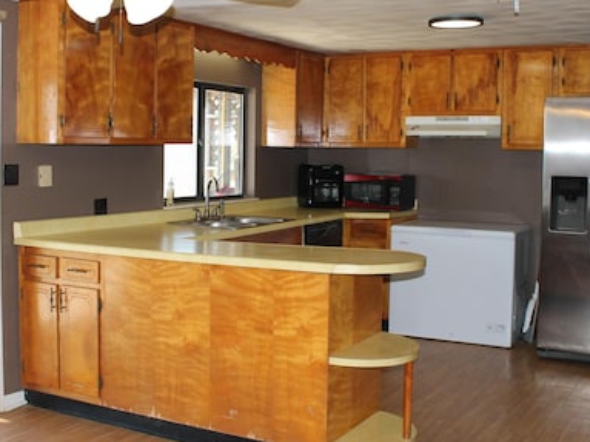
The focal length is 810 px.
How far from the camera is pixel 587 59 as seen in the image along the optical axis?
576cm

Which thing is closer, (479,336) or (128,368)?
(128,368)

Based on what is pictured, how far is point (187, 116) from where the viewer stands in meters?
4.89

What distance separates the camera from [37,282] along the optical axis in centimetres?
419

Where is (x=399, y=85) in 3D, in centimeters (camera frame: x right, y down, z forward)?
(81, -105, 633)

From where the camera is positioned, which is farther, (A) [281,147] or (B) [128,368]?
(A) [281,147]

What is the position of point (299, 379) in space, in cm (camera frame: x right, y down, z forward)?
(2, 68, 353)

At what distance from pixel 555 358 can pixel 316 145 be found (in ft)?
7.79

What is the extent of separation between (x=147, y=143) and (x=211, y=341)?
137 centimetres

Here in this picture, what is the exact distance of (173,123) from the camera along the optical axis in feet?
15.6

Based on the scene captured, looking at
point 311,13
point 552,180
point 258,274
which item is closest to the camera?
point 258,274

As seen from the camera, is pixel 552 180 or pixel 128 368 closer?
pixel 128 368

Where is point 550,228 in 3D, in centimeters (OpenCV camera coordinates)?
(169, 5, 553)

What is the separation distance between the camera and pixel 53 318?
4158 mm

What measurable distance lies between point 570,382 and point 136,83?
312 cm

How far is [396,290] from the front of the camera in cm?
610

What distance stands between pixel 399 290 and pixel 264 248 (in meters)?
2.46

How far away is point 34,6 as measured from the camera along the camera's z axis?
4011 millimetres

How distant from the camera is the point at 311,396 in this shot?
3504 millimetres

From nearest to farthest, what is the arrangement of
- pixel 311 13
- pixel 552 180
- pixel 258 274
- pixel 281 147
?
1. pixel 258 274
2. pixel 311 13
3. pixel 552 180
4. pixel 281 147

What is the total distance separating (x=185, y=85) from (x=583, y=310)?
2.96 metres

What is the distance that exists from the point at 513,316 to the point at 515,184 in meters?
1.16

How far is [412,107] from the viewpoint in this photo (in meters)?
6.31
